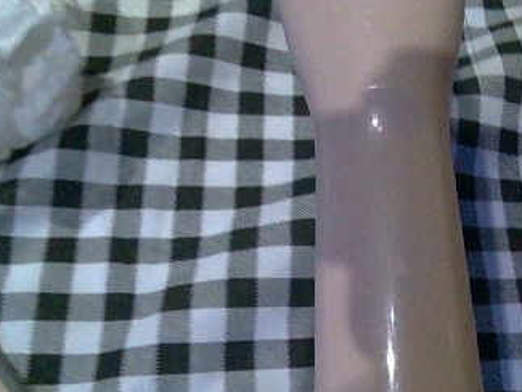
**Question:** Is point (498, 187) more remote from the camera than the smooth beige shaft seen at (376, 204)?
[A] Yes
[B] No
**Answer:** [A] Yes

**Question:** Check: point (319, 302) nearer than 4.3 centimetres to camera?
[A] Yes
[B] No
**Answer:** [B] No

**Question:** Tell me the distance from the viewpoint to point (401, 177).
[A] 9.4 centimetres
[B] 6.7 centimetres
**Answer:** [A] 9.4 centimetres

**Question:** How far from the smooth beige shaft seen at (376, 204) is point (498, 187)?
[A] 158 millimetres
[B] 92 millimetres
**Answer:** [A] 158 millimetres

